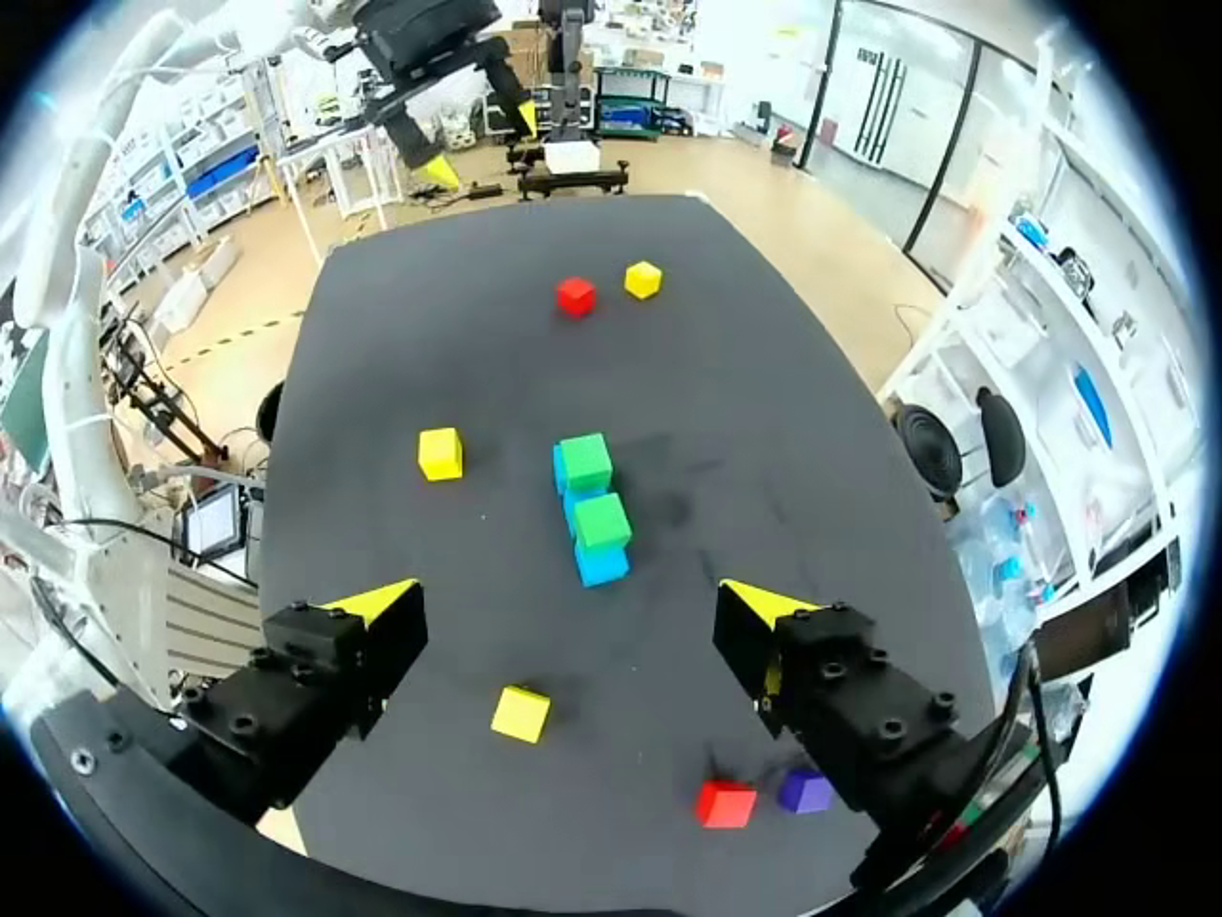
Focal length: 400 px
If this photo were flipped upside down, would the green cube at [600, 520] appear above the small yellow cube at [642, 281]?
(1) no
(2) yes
2
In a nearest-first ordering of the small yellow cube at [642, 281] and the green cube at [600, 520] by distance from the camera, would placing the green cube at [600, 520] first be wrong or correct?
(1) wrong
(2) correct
2
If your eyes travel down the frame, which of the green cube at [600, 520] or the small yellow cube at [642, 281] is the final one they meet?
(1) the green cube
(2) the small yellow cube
1
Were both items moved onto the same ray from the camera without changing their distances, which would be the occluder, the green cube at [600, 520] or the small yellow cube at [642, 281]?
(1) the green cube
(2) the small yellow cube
1
